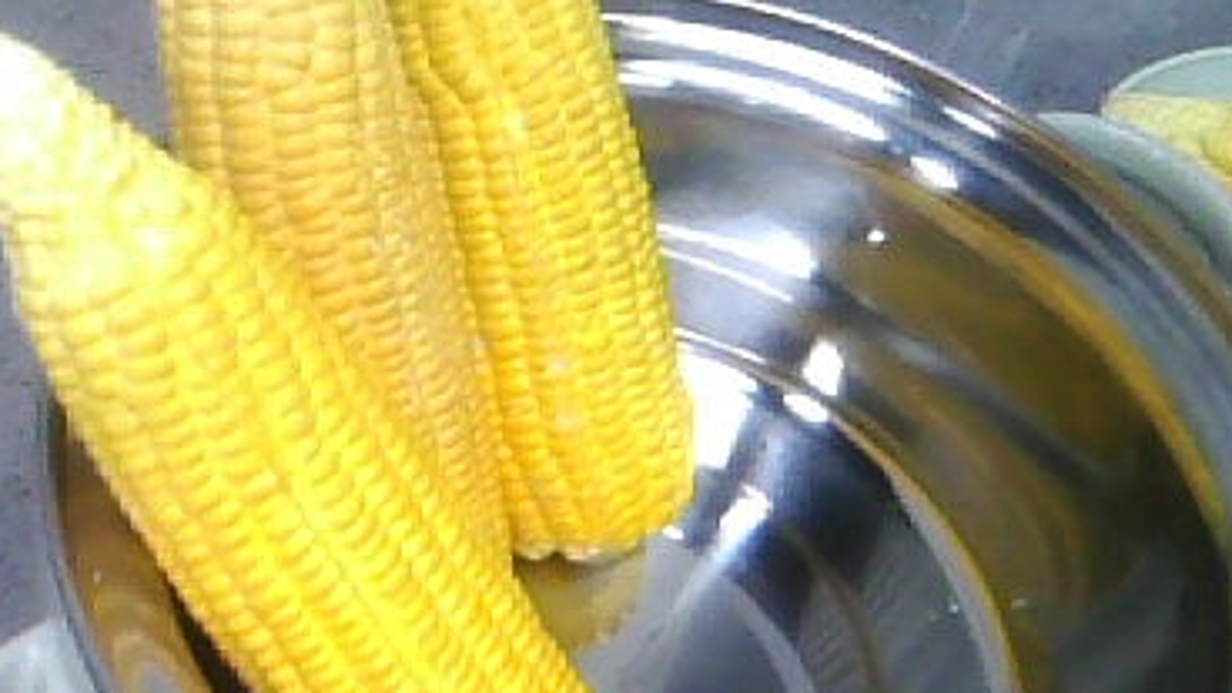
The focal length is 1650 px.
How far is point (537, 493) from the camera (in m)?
0.348
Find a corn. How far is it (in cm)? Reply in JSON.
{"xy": [386, 641], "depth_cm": 27.3}
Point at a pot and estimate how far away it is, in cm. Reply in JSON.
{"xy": [1009, 560], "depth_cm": 36.7}
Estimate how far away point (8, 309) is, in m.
0.466
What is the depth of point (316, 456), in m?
0.261
